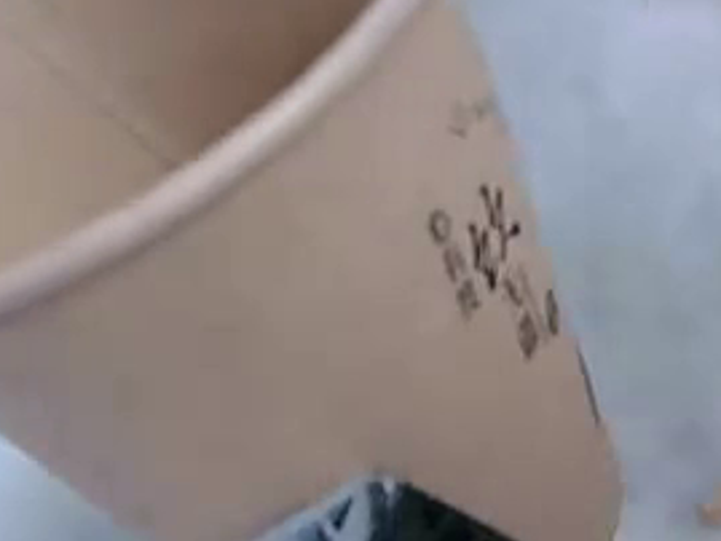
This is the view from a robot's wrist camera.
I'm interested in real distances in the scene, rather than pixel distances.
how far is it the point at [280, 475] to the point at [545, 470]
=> 3.6 centimeters
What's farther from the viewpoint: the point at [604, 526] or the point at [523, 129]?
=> the point at [523, 129]
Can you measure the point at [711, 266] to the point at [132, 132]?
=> 8.0 centimeters
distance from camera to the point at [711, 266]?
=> 16.6 centimeters
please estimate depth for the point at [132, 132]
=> 15.6 centimeters
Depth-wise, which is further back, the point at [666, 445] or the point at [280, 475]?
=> the point at [666, 445]
